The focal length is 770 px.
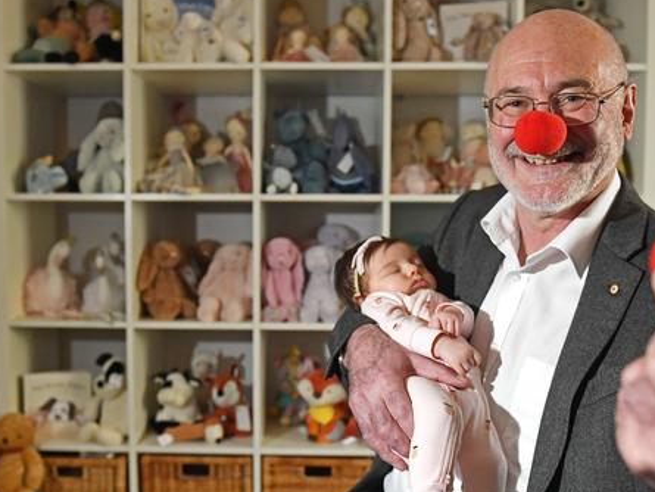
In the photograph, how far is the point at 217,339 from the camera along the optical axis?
287 cm

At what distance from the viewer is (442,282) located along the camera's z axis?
1.53 metres

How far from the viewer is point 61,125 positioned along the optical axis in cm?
289

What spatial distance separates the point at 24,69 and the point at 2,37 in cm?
12

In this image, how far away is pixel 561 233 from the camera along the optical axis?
126cm

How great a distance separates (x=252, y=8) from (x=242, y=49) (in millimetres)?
179

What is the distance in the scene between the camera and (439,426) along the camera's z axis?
3.70ft

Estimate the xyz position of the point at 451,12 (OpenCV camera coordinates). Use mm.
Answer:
(409, -769, 2555)

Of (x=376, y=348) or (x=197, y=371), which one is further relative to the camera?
(x=197, y=371)

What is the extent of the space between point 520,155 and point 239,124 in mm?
1550

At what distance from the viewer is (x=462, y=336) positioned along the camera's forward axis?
1323mm

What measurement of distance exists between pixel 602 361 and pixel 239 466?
1.62 metres

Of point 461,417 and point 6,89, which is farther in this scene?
point 6,89

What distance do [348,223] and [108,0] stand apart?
3.82ft

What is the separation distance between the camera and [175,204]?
9.30ft

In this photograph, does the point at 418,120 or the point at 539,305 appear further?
the point at 418,120

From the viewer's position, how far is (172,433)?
2.49 metres

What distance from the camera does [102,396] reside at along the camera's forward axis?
2644mm

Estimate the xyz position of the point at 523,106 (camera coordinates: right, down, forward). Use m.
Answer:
(0.32, -0.23, 1.25)

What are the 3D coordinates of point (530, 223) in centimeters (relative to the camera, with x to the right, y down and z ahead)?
(36, -4, 135)

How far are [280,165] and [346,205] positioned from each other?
0.36 m
